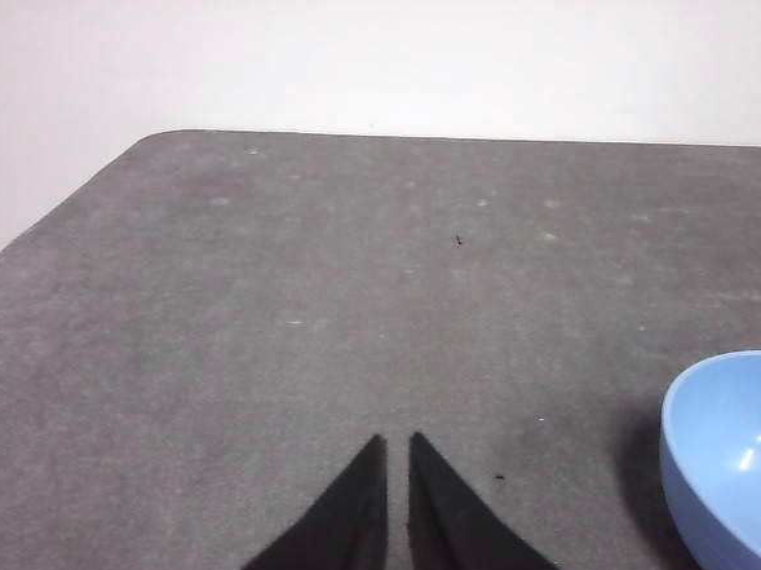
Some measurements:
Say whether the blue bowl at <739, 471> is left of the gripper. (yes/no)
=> no
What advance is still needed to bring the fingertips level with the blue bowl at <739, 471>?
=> 4.8 inches
